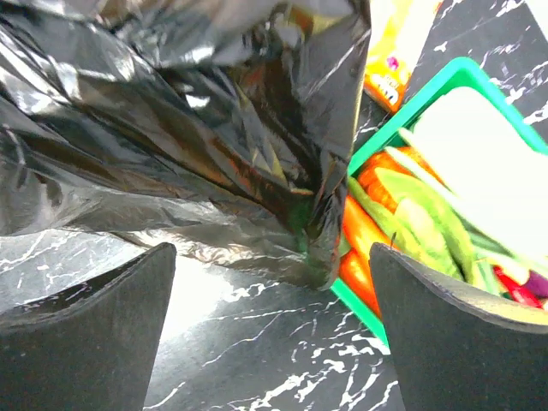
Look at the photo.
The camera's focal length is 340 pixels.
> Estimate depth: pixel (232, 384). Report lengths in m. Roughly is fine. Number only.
0.33
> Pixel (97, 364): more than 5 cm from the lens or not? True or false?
true
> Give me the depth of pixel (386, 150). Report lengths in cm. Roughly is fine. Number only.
29
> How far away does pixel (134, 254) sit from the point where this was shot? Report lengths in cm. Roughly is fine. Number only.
33
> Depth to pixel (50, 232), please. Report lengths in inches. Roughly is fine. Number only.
12
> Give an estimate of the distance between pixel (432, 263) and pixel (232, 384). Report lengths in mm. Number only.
223
